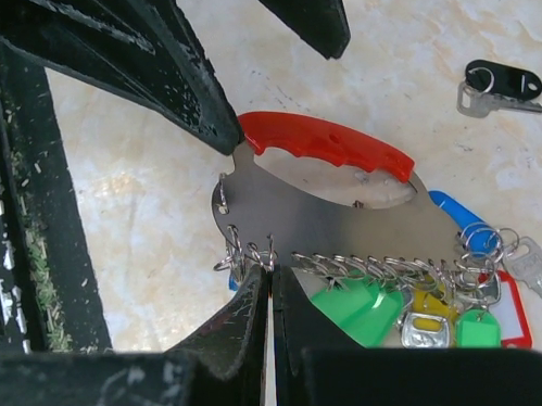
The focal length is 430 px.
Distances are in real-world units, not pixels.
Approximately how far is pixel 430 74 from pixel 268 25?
110mm

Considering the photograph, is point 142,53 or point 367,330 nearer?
point 142,53

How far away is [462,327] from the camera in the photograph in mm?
215

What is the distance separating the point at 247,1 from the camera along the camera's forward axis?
292 mm

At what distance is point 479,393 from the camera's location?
0.104ft

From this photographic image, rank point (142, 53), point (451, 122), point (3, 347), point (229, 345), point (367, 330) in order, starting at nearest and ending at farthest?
point (229, 345) < point (142, 53) < point (367, 330) < point (3, 347) < point (451, 122)

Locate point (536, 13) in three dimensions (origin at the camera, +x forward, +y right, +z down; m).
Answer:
(0.279, 0.177, -0.126)

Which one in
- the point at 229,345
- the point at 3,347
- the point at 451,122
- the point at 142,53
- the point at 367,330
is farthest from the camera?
the point at 451,122

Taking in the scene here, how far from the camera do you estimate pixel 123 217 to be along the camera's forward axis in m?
0.251

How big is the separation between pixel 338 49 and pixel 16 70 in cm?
24.8

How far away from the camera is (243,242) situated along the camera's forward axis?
0.152m

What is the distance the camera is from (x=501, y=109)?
0.259 m

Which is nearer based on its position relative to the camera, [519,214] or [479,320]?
[479,320]

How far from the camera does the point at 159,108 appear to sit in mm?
134

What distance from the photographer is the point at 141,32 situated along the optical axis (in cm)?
11.3

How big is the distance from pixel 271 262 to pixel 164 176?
130 millimetres

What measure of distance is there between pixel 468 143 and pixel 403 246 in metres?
0.101

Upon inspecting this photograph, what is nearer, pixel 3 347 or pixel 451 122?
pixel 3 347

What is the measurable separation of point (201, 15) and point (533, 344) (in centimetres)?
28.4

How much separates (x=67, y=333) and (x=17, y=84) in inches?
6.93

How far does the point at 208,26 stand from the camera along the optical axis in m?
0.287

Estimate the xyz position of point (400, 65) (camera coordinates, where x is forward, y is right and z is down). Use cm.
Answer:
(27.2, 8.3, -8.8)

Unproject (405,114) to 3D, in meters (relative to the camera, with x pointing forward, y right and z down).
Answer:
(0.262, 0.083, -0.055)
